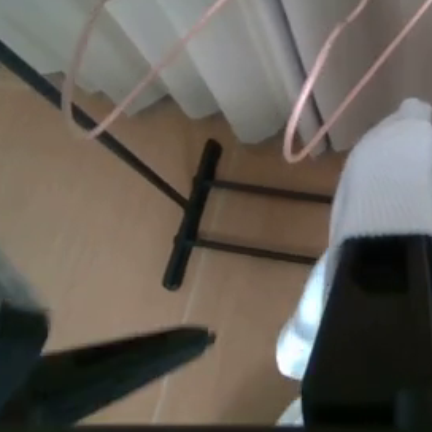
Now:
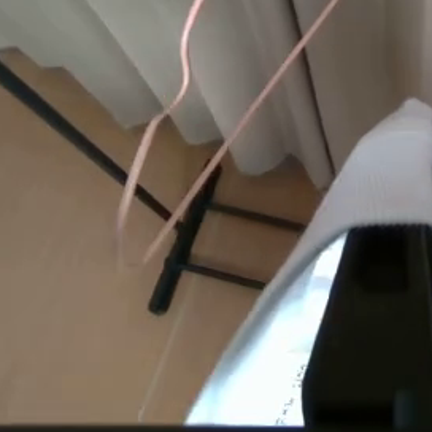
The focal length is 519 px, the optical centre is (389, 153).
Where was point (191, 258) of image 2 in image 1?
[199, 233]
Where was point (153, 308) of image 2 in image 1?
[167, 284]
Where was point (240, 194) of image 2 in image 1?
[241, 168]
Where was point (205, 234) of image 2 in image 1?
[211, 210]
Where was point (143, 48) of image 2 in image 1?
[132, 29]
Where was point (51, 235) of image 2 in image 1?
[63, 225]
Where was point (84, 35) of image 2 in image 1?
[75, 24]
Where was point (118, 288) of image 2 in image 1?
[132, 268]
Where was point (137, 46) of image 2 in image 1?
[126, 27]
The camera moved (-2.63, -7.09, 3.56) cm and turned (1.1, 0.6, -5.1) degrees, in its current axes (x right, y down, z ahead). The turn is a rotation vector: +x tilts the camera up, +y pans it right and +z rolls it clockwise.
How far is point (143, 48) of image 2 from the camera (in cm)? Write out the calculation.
Same point in image 1: (132, 29)
Lens distortion: small
Without the rotation = (132, 29) rotated by (-1.1, -0.6, 5.1) degrees = (138, 16)
Parallax in y = 16 − 48 = -32 px
Pixels from centre = 16 − 153 = -137 px
Depth = (focal length × move down − pixels from centre × move ahead) ÷ parallax = (519 × (-7.09) − (-137) × 3.56) ÷ (-32) = (-3679.71 − (-487.72)) ÷ (-32) = -3191.99 ÷ (-32) = 99.7 cm
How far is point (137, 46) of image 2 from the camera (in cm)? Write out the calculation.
Same point in image 1: (126, 27)
Lens distortion: small
Without the rotation = (126, 27) rotated by (-1.1, -0.6, 5.1) degrees = (132, 14)
Parallax in y = 14 − 46 = -32 px
Pixels from centre = 14 − 153 = -139 px
Depth = (focal length × move down − pixels from centre × move ahead) ÷ parallax = (519 × (-7.09) − (-139) × 3.56) ÷ (-32) = (-3679.71 − (-494.84)) ÷ (-32) = -3184.87 ÷ (-32) = 99.5 cm
